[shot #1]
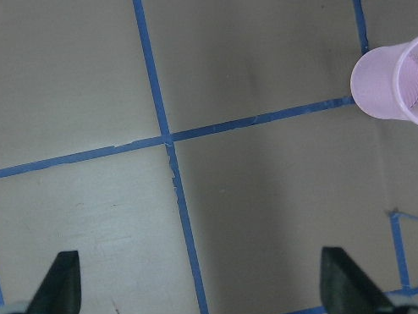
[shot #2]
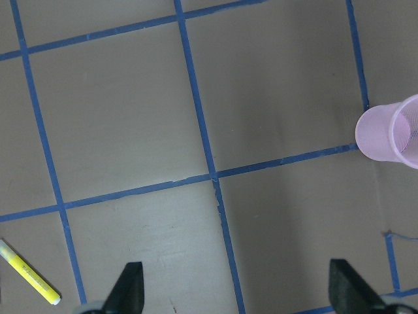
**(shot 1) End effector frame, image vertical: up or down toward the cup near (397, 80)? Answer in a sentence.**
Move up in the image.

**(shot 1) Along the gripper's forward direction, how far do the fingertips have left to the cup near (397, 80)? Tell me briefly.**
Approximately 0.203 m.

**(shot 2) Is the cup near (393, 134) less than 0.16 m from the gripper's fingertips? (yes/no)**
no

